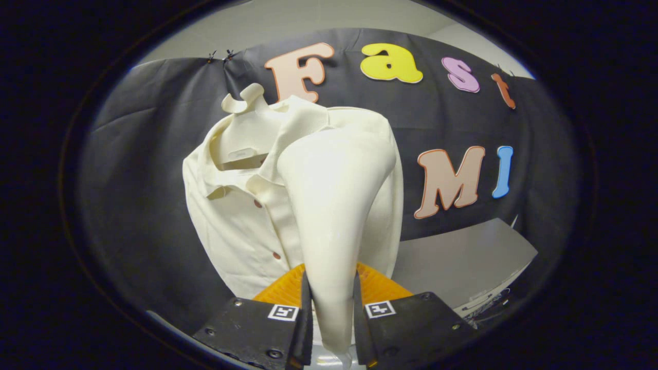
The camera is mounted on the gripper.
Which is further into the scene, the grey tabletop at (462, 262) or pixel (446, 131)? pixel (446, 131)
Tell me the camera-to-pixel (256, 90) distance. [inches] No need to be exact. 7
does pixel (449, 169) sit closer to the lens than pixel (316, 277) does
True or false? false
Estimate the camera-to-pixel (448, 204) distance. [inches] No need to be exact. 22
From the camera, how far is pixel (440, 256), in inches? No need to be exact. 14
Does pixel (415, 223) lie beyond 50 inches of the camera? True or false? false
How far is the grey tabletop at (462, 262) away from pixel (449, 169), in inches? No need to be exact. 15
